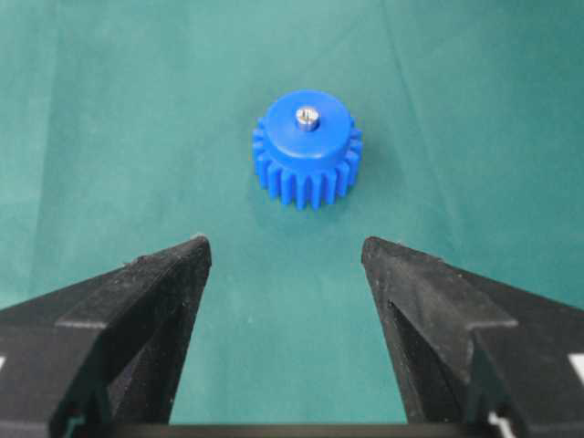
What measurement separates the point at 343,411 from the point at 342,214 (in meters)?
0.116

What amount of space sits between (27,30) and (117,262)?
20.8 centimetres

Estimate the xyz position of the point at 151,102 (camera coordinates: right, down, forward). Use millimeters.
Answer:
(-92, -84, 399)

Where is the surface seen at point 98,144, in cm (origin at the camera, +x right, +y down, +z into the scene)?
(-12.3, -5.4, 38.2)

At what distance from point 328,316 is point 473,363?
0.235 m

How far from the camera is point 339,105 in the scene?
1.130 ft

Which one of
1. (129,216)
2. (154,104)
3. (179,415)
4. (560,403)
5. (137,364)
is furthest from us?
(154,104)

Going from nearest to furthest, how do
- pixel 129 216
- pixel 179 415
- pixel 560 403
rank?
pixel 560 403
pixel 179 415
pixel 129 216

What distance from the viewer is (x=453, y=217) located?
35.8 cm

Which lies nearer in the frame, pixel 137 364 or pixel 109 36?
pixel 137 364

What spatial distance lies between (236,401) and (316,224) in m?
0.112

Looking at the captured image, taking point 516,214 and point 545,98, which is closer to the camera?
point 516,214

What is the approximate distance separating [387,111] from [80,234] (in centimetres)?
21.1

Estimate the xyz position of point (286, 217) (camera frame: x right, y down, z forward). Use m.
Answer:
(-0.001, -0.006, 0.357)

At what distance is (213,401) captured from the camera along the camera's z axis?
30.5cm

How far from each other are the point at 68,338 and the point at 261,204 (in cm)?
28.0

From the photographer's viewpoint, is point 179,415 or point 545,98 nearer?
point 179,415

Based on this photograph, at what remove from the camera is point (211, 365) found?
0.314m

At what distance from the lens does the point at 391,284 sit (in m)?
0.136

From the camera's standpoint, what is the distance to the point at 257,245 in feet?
1.141

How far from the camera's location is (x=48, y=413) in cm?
7.7

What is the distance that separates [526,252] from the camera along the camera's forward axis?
34.7cm

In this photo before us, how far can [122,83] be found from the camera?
40.7 cm
